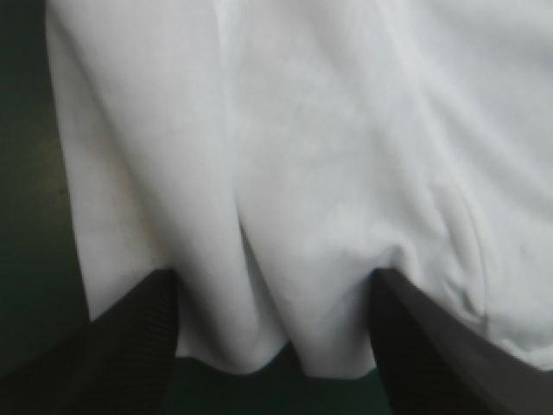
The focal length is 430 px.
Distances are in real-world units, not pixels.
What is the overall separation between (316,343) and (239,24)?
0.089m

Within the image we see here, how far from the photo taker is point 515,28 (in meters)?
0.118

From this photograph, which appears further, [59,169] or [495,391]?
[59,169]

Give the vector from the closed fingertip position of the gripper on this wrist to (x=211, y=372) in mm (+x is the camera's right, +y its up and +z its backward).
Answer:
(-20, -23, -7)

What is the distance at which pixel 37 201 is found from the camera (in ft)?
0.377

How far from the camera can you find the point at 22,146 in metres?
0.112

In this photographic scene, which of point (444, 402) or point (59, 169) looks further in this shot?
point (59, 169)

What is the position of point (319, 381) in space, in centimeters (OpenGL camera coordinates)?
(1.4, -5.9, -12.9)

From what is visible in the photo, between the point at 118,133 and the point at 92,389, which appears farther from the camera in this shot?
the point at 118,133

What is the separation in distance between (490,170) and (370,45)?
51 millimetres

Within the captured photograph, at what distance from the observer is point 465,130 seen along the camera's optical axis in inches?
4.84

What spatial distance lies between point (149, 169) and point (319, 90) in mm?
49

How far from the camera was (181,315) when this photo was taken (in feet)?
0.397

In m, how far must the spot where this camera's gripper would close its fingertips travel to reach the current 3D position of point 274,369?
0.024

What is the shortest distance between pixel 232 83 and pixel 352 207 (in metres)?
0.047

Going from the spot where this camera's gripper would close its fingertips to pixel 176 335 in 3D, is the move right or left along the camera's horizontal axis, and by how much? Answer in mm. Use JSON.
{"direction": "left", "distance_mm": 28}

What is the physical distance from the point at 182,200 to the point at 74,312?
0.047 m

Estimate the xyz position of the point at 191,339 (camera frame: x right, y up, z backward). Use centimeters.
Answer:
(-2.3, -4.4, -12.3)

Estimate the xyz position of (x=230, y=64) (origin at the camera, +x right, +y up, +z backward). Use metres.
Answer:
(-0.011, 0.032, -0.112)

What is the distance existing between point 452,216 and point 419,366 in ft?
0.164

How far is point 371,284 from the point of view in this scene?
11.7 centimetres

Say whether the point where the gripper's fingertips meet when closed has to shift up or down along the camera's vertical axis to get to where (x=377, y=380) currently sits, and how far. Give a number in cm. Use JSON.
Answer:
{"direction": "down", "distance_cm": 2.7}

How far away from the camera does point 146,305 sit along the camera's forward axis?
0.311 feet

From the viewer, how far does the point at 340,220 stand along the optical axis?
117 mm

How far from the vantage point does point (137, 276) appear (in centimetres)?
11.7
